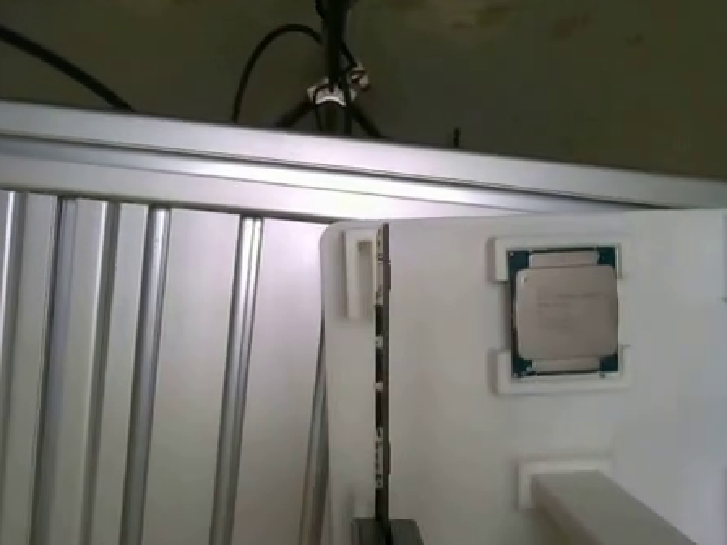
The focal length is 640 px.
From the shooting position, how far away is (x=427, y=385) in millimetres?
274

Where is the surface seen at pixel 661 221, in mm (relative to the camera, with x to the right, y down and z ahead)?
(129, -22, 282)

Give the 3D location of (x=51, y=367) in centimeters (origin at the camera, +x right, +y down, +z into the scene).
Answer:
(-13.5, 4.1, 26.9)

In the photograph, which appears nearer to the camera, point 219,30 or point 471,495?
point 471,495

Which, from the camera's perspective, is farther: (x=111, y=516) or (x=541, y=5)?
(x=541, y=5)

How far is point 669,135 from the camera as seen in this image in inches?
46.15

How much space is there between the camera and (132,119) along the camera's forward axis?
273 mm

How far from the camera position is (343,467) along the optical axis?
272 millimetres

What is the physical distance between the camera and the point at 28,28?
109.8 centimetres

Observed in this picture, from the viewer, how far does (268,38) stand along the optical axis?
1.102m

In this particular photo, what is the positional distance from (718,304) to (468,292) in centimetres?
11.1

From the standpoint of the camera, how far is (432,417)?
0.274m

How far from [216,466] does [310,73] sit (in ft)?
3.124

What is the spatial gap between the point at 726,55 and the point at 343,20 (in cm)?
96.9

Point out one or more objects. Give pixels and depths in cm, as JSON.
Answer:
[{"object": "square silver processor chip", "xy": [565, 310], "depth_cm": 26.5}, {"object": "white holder rack", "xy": [445, 390], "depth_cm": 27.4}]

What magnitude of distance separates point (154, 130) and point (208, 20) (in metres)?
0.949

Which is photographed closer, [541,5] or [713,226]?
[713,226]

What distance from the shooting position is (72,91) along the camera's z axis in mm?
1099
